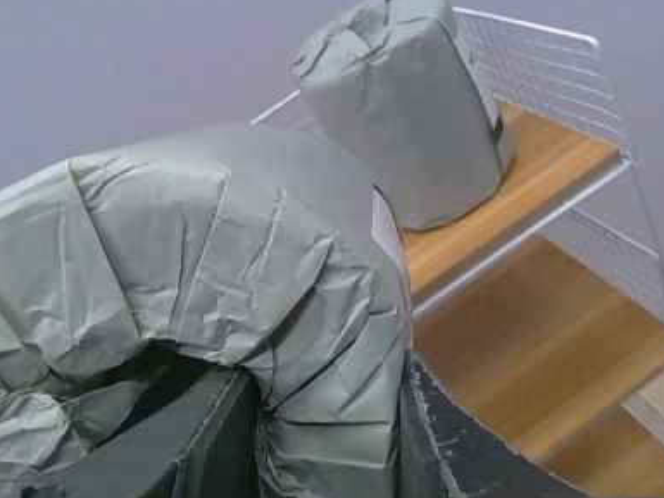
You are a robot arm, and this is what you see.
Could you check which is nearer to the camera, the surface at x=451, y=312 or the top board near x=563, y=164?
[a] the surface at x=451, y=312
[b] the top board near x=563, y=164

b

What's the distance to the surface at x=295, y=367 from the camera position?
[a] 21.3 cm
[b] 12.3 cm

b

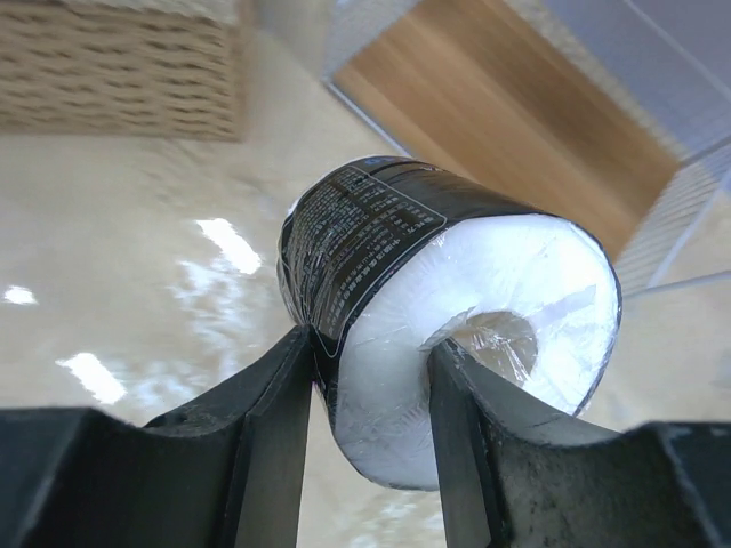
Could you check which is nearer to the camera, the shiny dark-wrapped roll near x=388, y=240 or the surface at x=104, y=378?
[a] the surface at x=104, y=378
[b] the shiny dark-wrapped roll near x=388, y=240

b

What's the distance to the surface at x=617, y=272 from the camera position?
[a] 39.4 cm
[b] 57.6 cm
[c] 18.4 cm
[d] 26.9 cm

a

